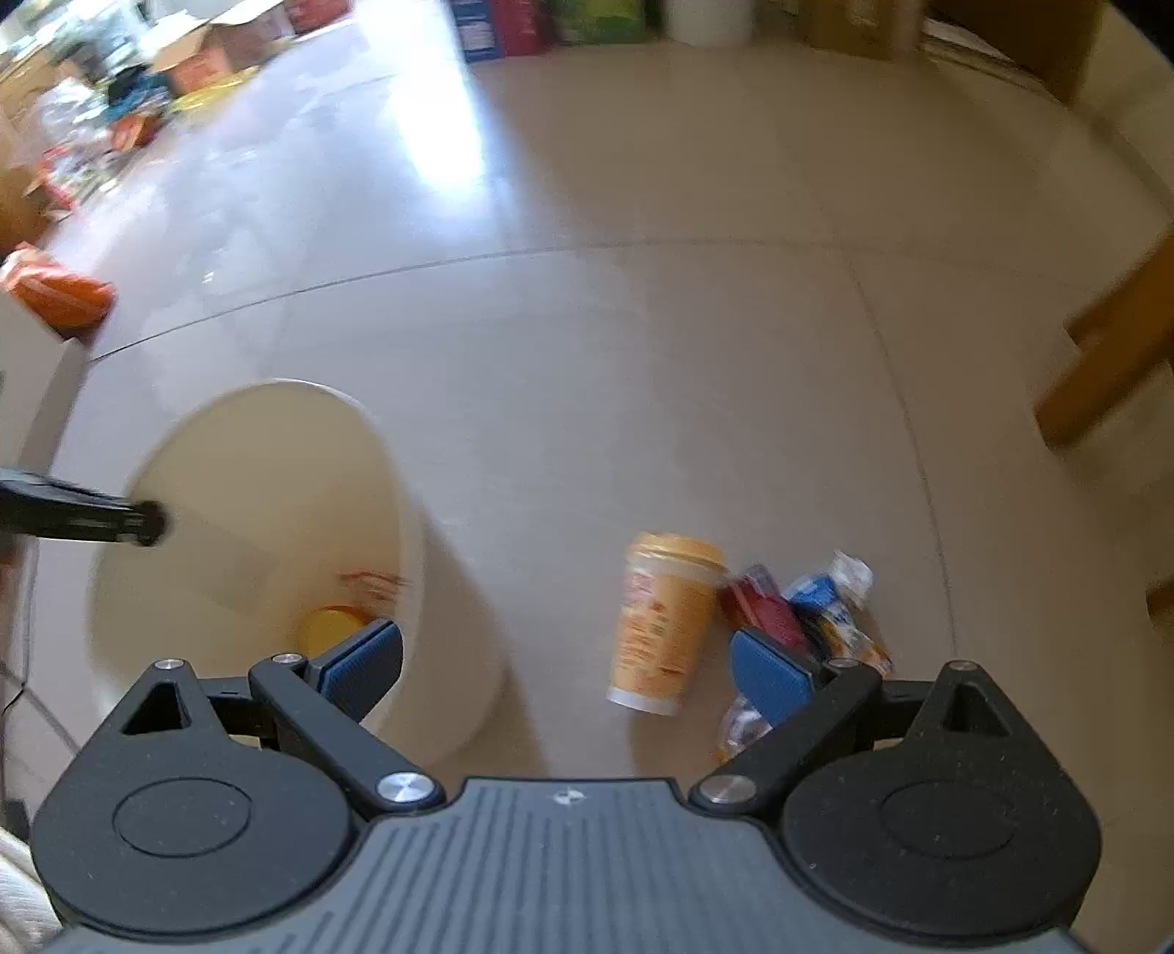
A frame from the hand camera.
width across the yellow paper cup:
7.4 cm
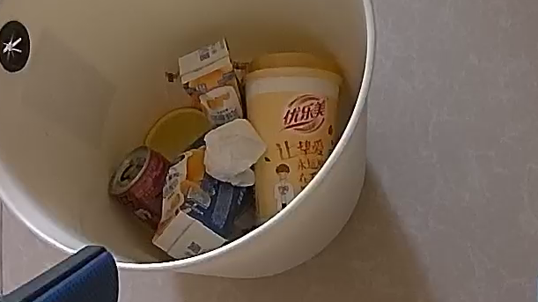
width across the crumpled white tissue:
4.4 cm
